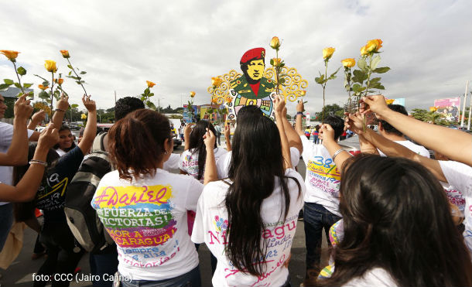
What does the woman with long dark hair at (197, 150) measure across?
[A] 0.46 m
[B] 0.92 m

[A] 0.46 m

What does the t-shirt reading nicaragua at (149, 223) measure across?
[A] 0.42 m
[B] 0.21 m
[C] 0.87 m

[A] 0.42 m

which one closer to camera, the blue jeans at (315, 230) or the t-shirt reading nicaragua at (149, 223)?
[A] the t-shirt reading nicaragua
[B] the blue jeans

[A] the t-shirt reading nicaragua

